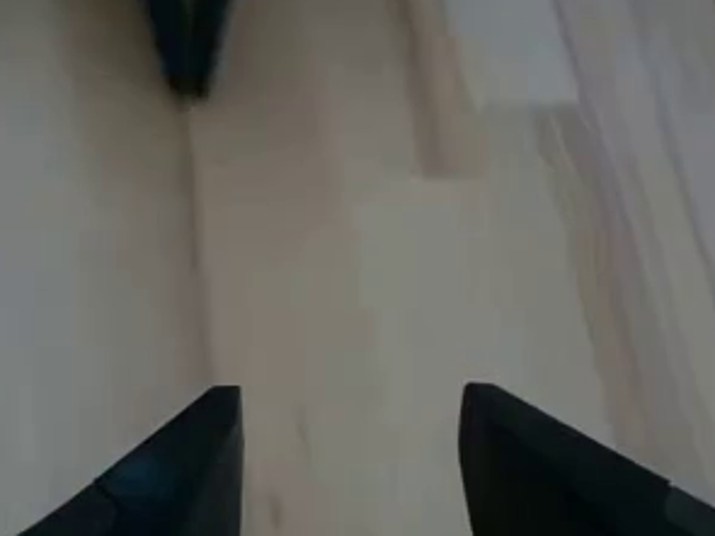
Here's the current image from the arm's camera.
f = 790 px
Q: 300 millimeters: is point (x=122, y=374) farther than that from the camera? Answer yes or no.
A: no
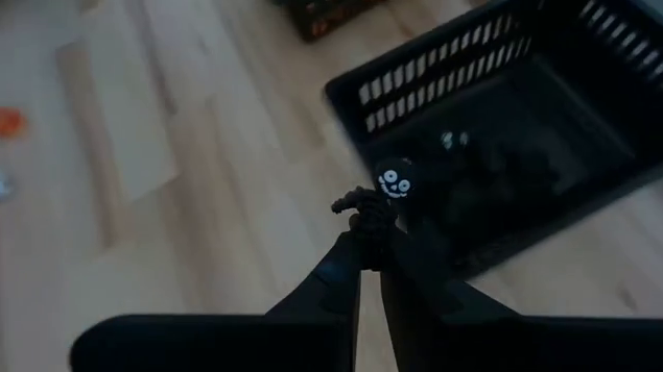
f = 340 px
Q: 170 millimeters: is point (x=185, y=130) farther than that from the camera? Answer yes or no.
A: yes
